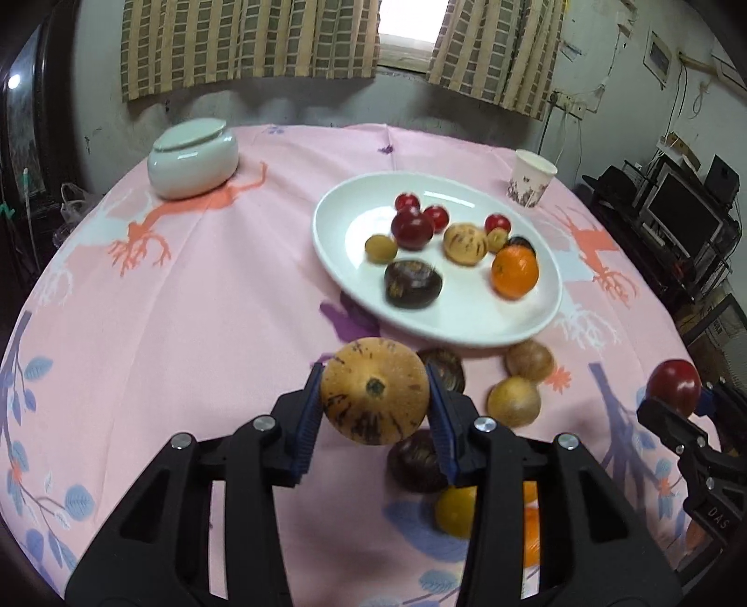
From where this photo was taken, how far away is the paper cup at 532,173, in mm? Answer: 345 mm
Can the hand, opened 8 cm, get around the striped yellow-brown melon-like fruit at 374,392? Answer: yes
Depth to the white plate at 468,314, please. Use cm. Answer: 23.6 cm
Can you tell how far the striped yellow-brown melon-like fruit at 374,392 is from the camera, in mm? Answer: 92 mm
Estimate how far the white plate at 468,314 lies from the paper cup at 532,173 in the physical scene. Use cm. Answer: 27.0 cm
